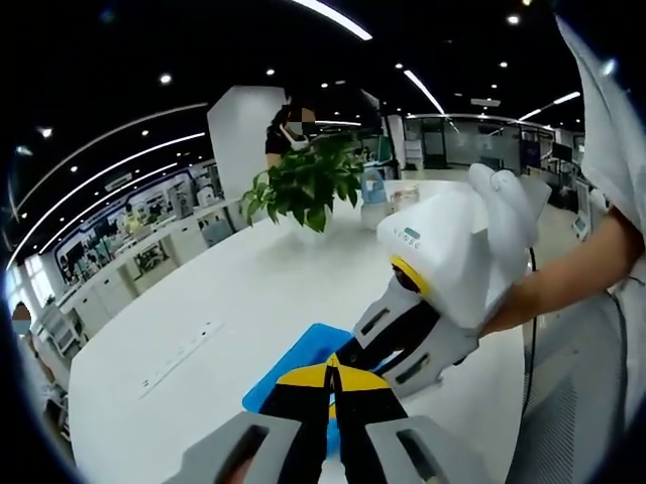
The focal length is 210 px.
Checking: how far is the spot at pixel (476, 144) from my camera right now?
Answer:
approx. 426.7 cm
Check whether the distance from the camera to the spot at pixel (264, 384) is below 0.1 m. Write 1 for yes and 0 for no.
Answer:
0
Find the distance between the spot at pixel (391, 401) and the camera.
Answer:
approx. 6.6 cm
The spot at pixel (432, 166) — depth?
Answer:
approx. 523.6 cm
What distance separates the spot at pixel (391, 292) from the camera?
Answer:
approx. 16.0 cm
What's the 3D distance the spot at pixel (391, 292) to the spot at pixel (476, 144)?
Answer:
approx. 651.0 cm
